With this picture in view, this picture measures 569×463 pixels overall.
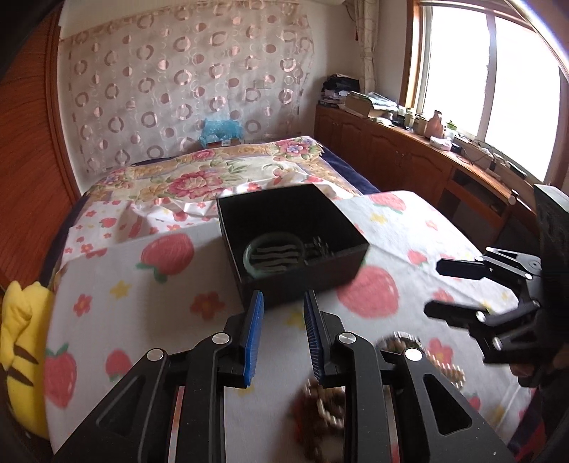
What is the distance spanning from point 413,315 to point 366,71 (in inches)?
86.12

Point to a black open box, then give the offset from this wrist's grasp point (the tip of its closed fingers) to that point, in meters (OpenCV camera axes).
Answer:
(302, 274), offset (0.016, -0.007, 0.055)

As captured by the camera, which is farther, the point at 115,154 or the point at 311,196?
the point at 115,154

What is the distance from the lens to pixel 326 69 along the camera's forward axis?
5.495ft

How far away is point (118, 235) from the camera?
61.4 centimetres

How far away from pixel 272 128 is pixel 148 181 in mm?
1361

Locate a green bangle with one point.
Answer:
(274,256)

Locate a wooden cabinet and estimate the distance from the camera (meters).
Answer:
(409, 157), 1.212 meters

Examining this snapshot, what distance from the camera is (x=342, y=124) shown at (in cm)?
172.0

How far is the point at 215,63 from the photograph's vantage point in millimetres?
1326

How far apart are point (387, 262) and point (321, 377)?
235mm

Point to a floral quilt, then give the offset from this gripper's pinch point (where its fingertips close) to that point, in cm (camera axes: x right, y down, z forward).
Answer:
(199, 178), offset (-42.0, -35.2, 87.2)

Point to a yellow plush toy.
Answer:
[21, 342]

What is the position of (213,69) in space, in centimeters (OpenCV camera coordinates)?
(-59.8, -146.8, 136.2)

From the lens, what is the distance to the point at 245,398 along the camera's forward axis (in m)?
0.14

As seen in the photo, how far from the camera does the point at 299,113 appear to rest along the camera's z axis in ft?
6.28

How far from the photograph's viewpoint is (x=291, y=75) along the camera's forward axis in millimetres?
1606

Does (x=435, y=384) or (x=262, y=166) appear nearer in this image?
(x=435, y=384)

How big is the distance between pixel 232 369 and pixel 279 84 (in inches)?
85.56

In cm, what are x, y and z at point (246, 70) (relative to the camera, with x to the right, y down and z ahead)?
(-32.7, -150.9, 147.1)

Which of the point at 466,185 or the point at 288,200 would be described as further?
the point at 466,185

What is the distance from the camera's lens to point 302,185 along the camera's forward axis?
27.7cm
